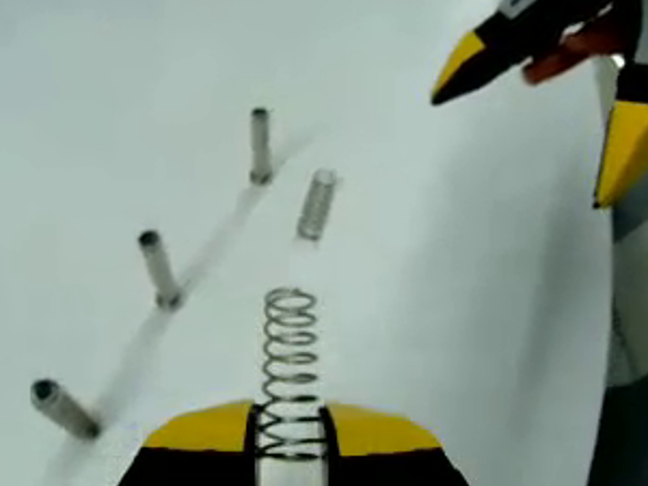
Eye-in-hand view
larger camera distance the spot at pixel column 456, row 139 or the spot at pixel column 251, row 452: the spot at pixel column 456, row 139
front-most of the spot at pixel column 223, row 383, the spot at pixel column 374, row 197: the spot at pixel column 223, row 383
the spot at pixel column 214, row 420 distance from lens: 96 mm
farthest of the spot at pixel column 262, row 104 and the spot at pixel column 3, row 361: the spot at pixel column 262, row 104
